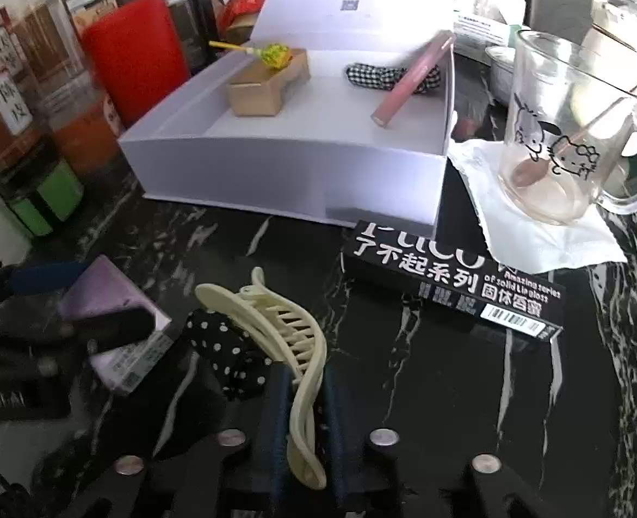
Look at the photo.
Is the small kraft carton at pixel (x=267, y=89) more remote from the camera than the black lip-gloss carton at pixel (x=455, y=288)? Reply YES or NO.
YES.
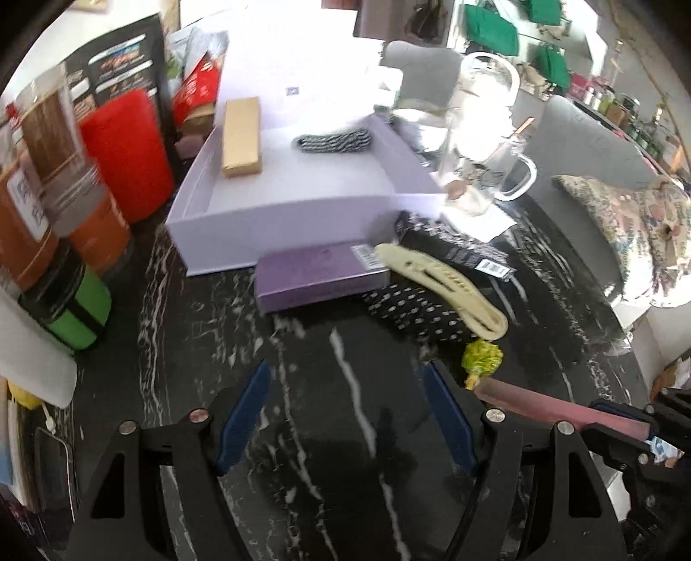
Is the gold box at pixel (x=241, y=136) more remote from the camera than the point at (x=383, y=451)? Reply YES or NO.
YES.
